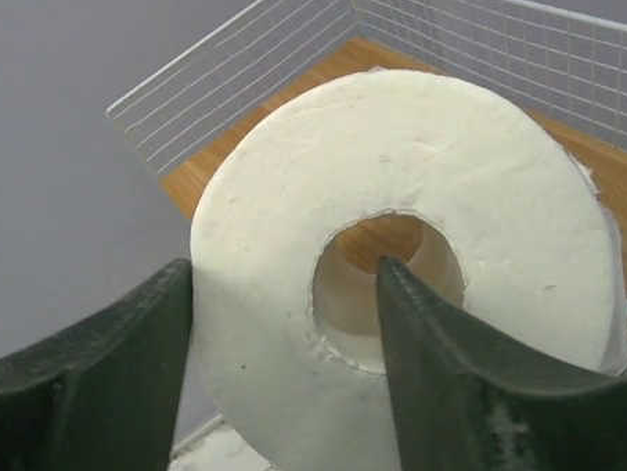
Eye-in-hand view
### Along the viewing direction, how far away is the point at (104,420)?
~8.4 cm

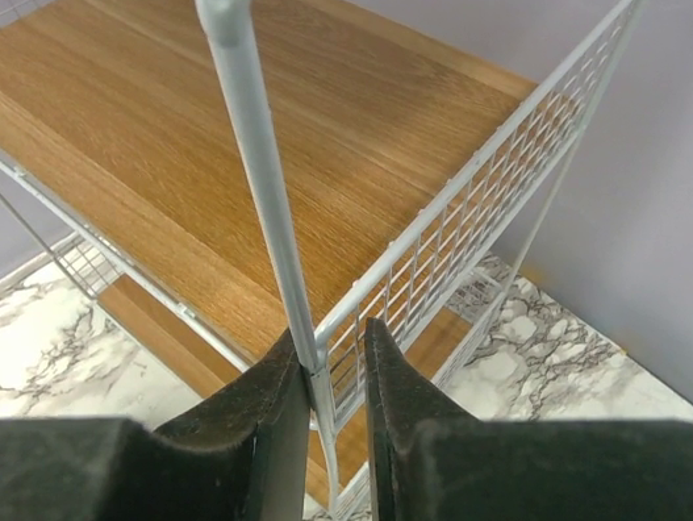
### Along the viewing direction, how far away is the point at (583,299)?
~46.9 cm

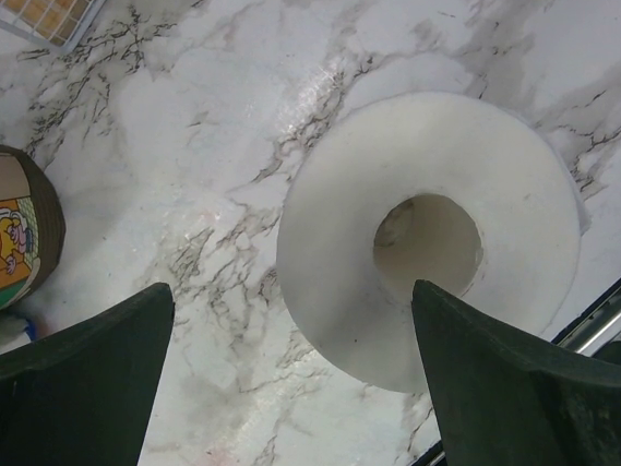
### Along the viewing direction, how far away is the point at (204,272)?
~27.4 cm

